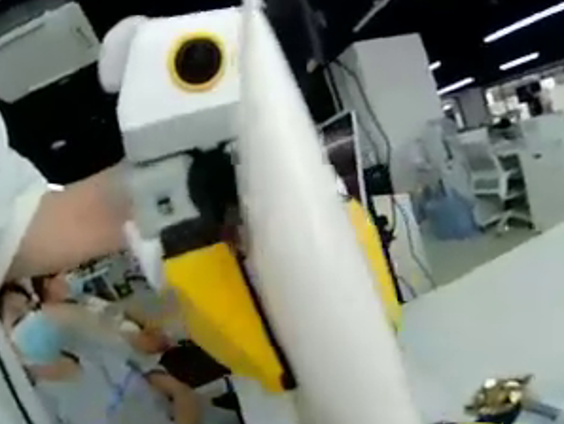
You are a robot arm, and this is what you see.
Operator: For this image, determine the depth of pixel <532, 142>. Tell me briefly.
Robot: In camera coordinates, pixel <532, 142> has a depth of 104.4in.
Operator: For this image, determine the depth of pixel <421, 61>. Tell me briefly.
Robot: In camera coordinates, pixel <421, 61> has a depth of 186.4in.
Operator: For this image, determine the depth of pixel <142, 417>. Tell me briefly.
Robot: In camera coordinates, pixel <142, 417> has a depth of 12.3in.
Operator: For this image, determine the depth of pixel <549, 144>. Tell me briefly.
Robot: In camera coordinates, pixel <549, 144> has a depth of 98.1in.
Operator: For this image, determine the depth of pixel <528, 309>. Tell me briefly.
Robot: In camera coordinates, pixel <528, 309> has a depth of 18.9in.
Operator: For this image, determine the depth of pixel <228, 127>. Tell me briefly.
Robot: In camera coordinates, pixel <228, 127> has a depth of 7.1in.
